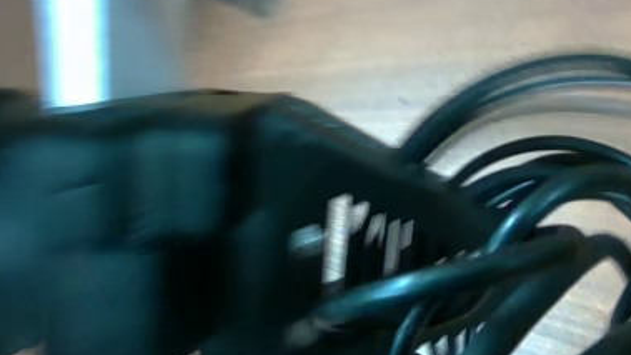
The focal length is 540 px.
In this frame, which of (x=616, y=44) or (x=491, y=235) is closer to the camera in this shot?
(x=491, y=235)

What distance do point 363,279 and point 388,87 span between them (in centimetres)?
41.7

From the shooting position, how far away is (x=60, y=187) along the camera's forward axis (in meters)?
0.097

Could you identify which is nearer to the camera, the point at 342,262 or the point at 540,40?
the point at 342,262

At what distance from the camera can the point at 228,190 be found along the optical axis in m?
0.101

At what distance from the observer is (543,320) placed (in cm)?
31.1

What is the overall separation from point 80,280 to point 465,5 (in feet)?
1.632

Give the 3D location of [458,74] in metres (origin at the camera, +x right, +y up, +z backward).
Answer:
(0.129, 0.092, -0.470)

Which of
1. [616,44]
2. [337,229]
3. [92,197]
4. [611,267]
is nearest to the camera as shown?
[92,197]

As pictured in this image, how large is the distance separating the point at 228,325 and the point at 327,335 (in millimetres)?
22

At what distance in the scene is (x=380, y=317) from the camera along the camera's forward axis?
115 mm

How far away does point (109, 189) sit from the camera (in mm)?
93

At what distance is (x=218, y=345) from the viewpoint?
0.367 feet

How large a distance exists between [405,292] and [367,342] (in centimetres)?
1.9

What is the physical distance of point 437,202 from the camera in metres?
0.119

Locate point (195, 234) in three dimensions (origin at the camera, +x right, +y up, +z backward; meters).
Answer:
(-0.020, -0.010, -0.097)

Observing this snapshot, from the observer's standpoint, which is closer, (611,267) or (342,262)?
(342,262)

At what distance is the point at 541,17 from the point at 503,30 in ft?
0.114

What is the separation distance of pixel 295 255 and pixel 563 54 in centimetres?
37.3

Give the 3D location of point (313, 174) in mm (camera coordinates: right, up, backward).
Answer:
(0, 1, -108)

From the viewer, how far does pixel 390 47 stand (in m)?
0.552

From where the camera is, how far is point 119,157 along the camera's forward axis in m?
0.093

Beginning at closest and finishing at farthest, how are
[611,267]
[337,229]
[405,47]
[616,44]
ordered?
[337,229] < [611,267] < [616,44] < [405,47]
